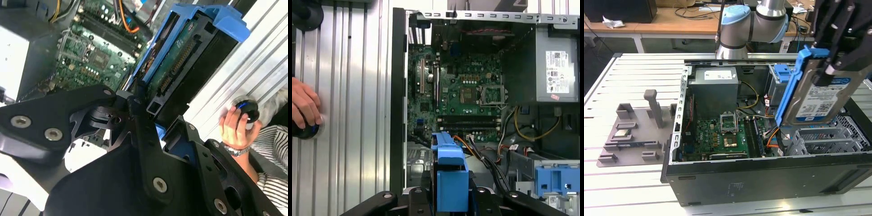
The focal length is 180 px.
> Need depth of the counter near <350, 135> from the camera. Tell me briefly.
Close to 0.462 metres.
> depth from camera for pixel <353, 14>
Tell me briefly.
0.474 metres or so.
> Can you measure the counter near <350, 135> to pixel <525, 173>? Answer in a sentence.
It's about 0.414 metres.
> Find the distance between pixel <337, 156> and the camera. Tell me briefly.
Somewhere near 0.459 metres.
